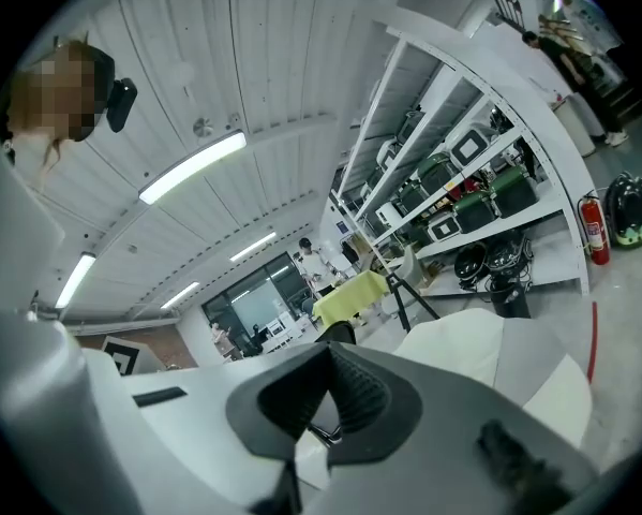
Q: The point at (258,312) vs the point at (424,173): is the first one farther from the camera?
(A) Yes (B) No
A: (A) Yes
Q: depth check: the point at (456,281) vs the point at (189,255), which is farther
(A) the point at (456,281) (B) the point at (189,255)
A: (B) the point at (189,255)
Q: How far do you reckon the point at (266,287) is from the point at (258,312)?
(A) 157 centimeters (B) 81 centimeters
A: (B) 81 centimeters
Q: Depth to the point at (288,145), please.
(A) 147 centimeters (B) 97 centimeters (C) 223 centimeters
A: (C) 223 centimeters
Q: What's the camera's distance to the point at (266,287)?
(A) 1555 centimeters (B) 478 centimeters (C) 1050 centimeters (D) 709 centimeters
A: (B) 478 centimeters
Q: Let me know the depth of the point at (299,192).
(A) 365 centimeters (B) 588 centimeters
A: (A) 365 centimeters
